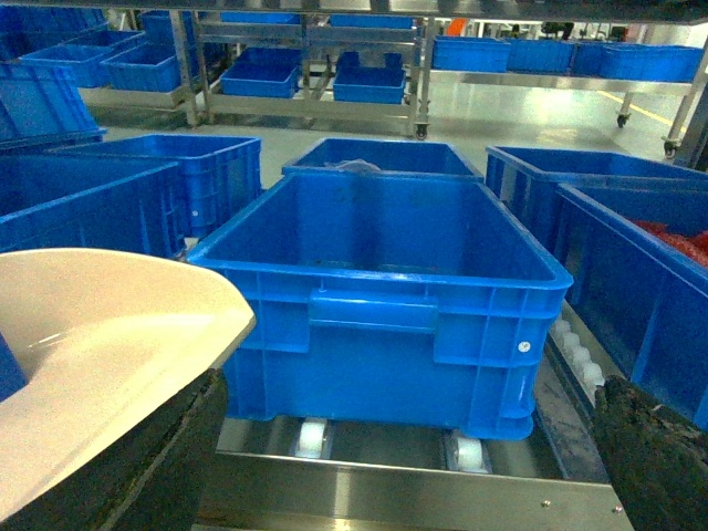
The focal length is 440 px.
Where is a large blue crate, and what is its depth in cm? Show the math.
Position in the image: (387, 299)
Edges: (220, 272), (562, 300)
Apparent span = √((562 − 220)² + (300 − 272)²) = 343 px
Physical span ≈ 27.6 cm
Depth = focal length × physical span ÷ apparent span = 440 × 27.6 ÷ 343 = 35.4 cm
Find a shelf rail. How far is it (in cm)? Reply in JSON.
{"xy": [419, 486], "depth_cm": 35.6}
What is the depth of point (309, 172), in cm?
75.3
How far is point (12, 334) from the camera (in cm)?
28.1
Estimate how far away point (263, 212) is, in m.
0.563
